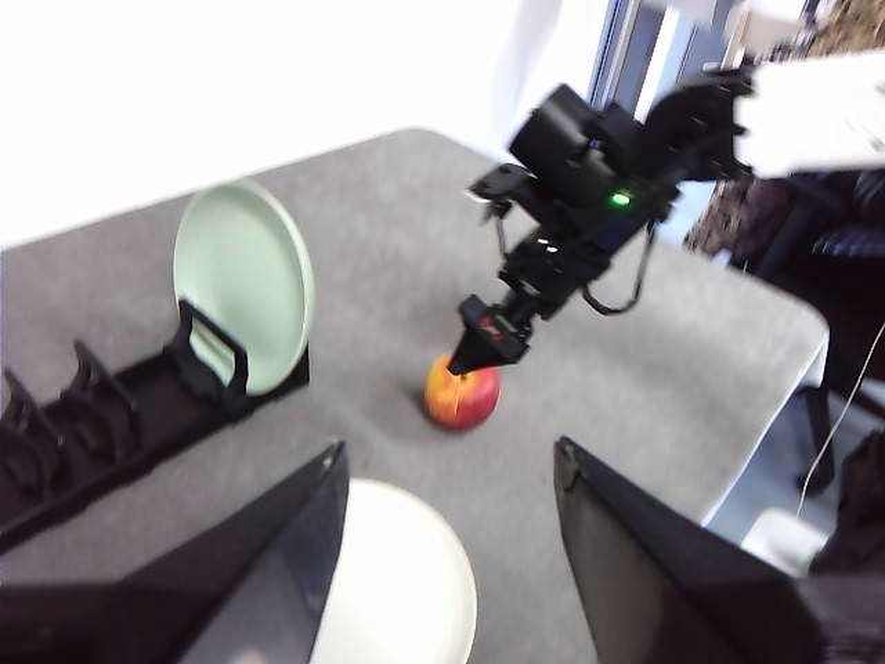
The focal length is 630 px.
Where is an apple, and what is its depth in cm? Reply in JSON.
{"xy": [459, 401], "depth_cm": 57.9}
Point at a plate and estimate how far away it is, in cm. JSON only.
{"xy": [241, 266], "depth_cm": 61.5}
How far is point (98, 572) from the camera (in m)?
0.475
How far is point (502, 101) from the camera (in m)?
1.380
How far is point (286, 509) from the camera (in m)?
0.098
